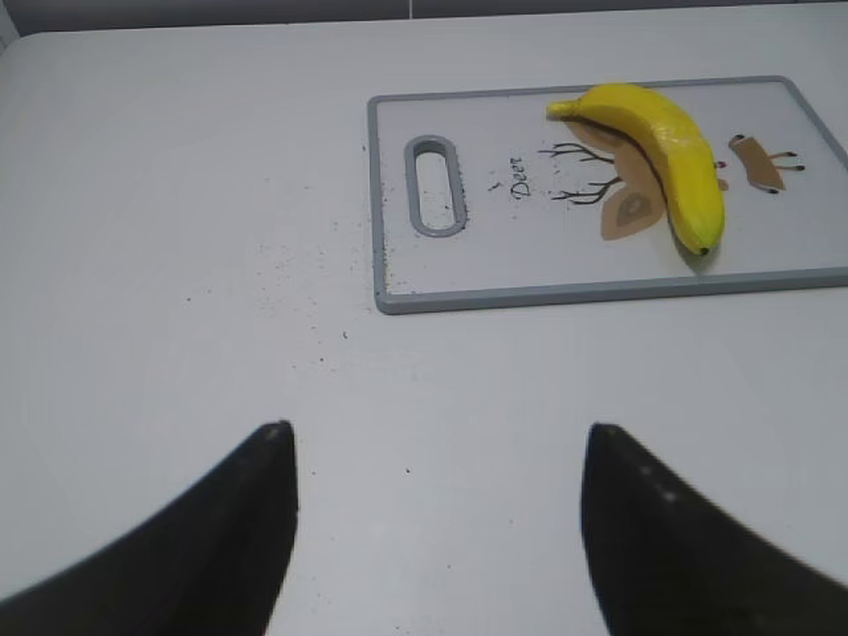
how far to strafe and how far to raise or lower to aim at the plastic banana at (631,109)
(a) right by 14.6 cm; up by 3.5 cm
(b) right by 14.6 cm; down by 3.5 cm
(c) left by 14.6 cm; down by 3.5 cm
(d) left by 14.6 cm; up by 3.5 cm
a
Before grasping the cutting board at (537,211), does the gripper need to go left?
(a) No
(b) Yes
a
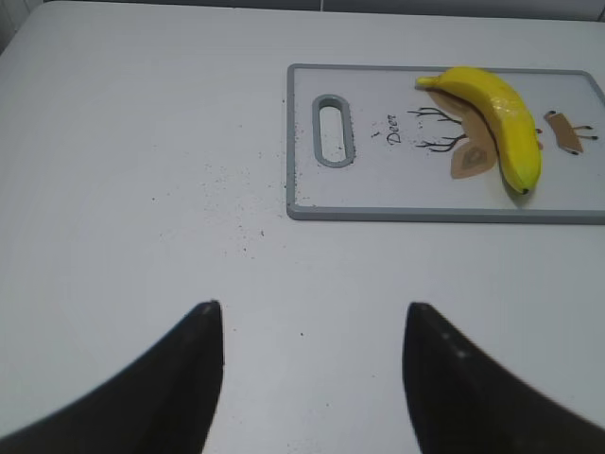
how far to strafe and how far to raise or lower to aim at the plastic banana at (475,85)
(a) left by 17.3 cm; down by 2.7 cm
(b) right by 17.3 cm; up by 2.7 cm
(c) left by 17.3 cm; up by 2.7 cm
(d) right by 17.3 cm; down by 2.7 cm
b
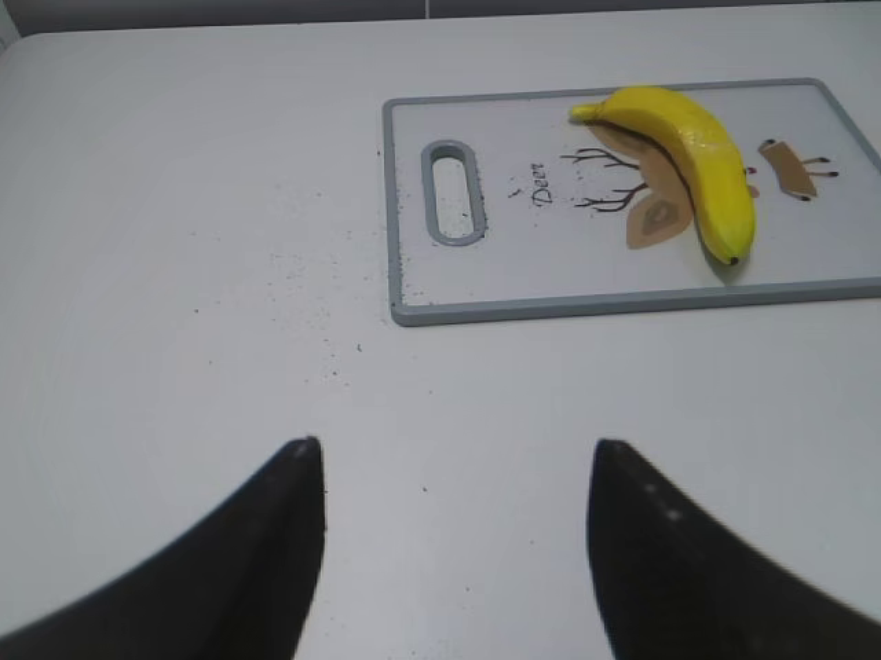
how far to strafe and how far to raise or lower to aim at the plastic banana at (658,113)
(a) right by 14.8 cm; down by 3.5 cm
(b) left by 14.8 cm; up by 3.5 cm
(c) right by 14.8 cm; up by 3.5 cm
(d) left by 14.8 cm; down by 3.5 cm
c
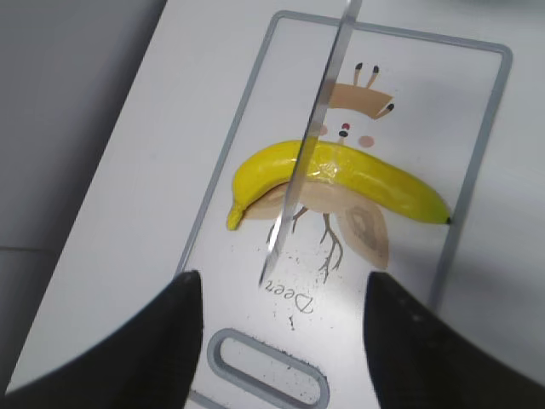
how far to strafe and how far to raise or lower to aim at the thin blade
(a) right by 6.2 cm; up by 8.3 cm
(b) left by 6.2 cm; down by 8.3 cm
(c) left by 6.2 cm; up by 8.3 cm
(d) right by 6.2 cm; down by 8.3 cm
a
